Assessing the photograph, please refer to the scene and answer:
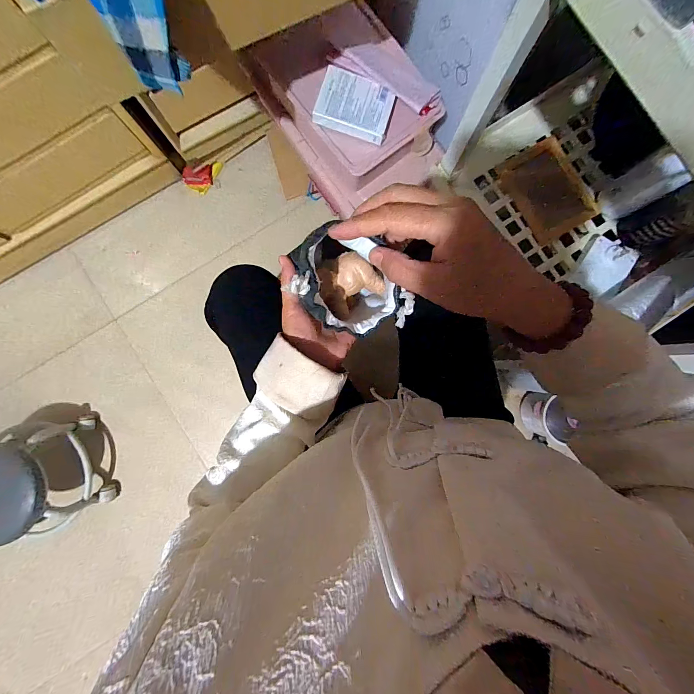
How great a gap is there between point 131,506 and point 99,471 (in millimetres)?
152

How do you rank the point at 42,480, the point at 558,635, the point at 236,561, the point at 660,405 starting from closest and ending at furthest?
the point at 558,635, the point at 236,561, the point at 660,405, the point at 42,480

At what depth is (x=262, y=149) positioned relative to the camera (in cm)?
98.6

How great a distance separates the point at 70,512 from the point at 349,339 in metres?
1.015

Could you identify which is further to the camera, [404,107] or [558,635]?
[404,107]

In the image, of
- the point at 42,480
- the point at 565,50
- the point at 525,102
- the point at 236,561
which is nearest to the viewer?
the point at 236,561

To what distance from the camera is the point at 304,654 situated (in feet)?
0.476

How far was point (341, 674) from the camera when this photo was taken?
13.9 centimetres

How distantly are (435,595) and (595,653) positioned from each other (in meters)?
0.059

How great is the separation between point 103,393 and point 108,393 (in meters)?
0.013

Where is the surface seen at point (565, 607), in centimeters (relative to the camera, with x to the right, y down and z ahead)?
(9.1, 10.8, 13.1)

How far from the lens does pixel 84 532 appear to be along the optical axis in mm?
897

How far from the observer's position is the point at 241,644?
0.156 metres

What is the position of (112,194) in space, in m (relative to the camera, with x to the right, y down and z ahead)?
(-0.670, -0.434, 0.901)

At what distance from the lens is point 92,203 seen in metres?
0.890

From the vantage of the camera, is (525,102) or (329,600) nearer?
(329,600)

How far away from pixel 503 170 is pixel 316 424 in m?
0.631

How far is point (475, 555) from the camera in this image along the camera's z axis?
0.519 feet

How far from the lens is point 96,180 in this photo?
85.0 cm

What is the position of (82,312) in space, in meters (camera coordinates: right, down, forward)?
(-0.837, -0.109, 0.999)

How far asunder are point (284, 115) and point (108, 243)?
2.285 feet

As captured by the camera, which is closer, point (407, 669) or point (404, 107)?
point (407, 669)

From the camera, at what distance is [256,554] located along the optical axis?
19.5 centimetres
